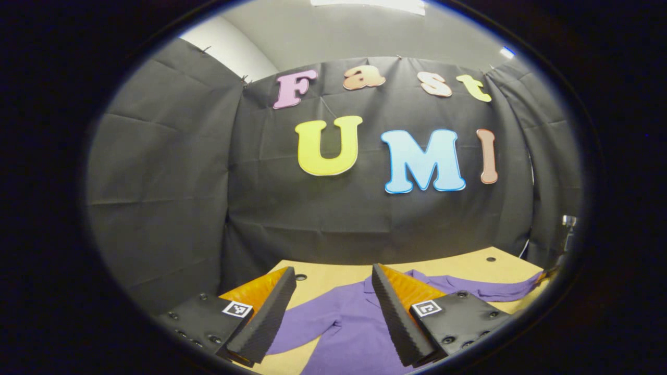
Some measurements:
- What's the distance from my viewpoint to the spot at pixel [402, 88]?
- 72.5cm
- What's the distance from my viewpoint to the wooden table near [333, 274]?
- 63.8cm
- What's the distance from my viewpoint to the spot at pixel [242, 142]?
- 96.5cm
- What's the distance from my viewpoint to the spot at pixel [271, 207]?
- 86.4cm
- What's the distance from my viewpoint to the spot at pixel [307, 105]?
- 89.6cm
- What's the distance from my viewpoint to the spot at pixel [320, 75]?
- 91.1cm
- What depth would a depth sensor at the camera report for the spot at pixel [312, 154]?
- 84.2cm
